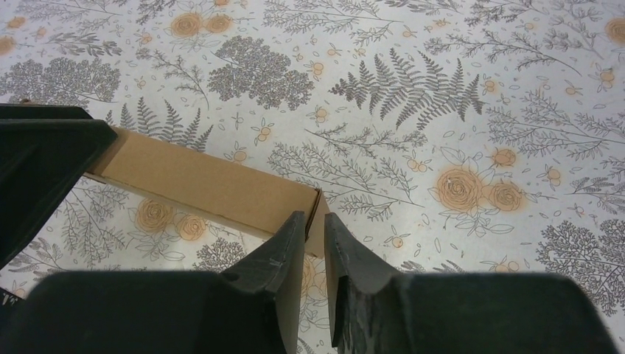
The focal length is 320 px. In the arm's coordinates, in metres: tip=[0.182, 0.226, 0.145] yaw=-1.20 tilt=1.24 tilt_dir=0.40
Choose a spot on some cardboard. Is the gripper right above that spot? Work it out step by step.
Cardboard: at (233, 195)
Where the gripper would land: (316, 225)
Gap right in the picture ~ -0.042 m
Gap up in the picture ~ 0.015 m
Picture right, in the arm's axes = (cos(yaw), sin(yaw)) = (cos(-1.20), sin(-1.20)) = (0.362, -0.932)
Picture up, in the arm's axes = (-sin(yaw), cos(yaw)) = (0.932, 0.362)
Move = gap right * picture right + gap up * picture up = -0.042 * (0.362, -0.932) + 0.015 * (0.932, 0.362) = (-0.001, 0.045) m
New position = tip + move = (0.182, 0.226) + (-0.001, 0.045) = (0.181, 0.271) m
Length of the move = sqrt((-0.001)**2 + 0.045**2) = 0.045 m
Lined up (within 0.02 m)? 0.045 >= 0.02, so no
